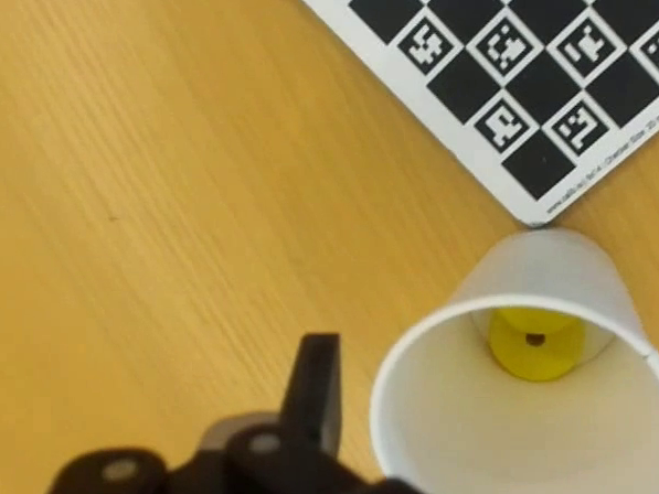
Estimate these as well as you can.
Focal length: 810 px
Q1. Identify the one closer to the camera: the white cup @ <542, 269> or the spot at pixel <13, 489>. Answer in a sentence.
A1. It's the white cup @ <542, 269>.

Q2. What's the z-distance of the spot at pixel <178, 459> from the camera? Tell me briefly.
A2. Around 40.2 cm.

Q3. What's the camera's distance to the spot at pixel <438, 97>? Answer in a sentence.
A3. That's 29.2 cm.

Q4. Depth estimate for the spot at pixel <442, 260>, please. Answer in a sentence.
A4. It's 32.6 cm away.

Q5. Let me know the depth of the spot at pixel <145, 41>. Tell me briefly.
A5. Around 33.4 cm.

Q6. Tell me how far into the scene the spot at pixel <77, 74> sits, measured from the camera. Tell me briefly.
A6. 34.9 cm, roughly.

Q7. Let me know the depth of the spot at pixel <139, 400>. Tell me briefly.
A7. Looks like 39.7 cm.

